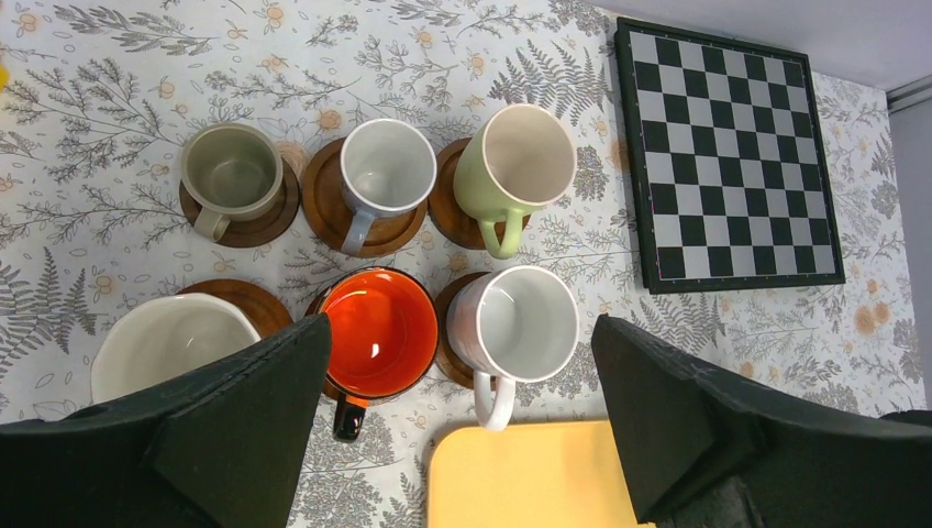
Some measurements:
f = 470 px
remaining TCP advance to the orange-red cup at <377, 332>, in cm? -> The forward offset of the orange-red cup at <377, 332> from the gripper's fingertips along the gripper's axis is 13.5 cm.
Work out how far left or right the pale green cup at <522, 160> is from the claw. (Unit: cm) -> The left/right displacement of the pale green cup at <522, 160> relative to the tool tip is 5.0 cm right.
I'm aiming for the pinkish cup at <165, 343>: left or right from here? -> The pinkish cup at <165, 343> lies to the gripper's left.
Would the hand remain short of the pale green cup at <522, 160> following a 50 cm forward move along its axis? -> No.
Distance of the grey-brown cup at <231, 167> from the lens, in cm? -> Seen from the camera, the grey-brown cup at <231, 167> lies at a depth of 37.4 cm.
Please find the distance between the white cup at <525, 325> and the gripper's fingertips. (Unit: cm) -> The white cup at <525, 325> lies roughly 29.6 cm from the fingertips.
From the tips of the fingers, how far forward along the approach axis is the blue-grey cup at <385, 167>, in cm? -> Along the gripper's pointing direction, the blue-grey cup at <385, 167> lies ahead of the fingertips by 24.2 cm.
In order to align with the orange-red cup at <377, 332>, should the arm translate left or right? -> Measured against the claw, the orange-red cup at <377, 332> lies left.
